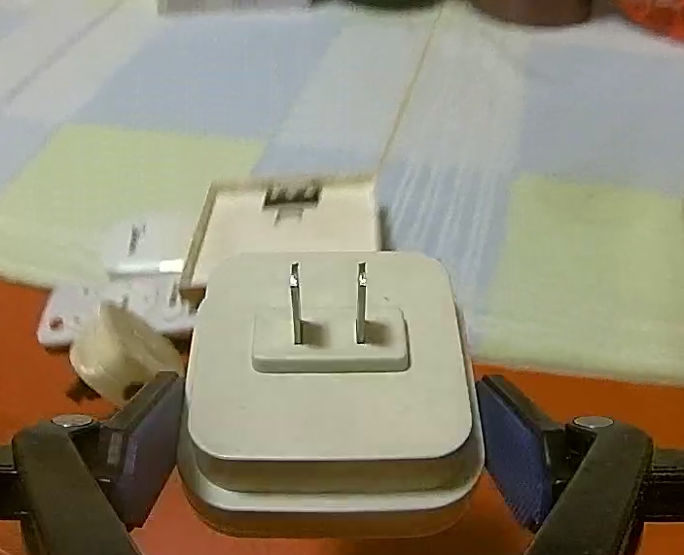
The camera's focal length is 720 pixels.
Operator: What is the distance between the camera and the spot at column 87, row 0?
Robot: About 60.8 centimeters
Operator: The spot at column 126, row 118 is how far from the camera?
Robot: About 45.7 centimeters
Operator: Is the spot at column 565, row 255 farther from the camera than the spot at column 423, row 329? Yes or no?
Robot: Yes
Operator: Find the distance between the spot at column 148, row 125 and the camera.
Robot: About 45.1 centimeters
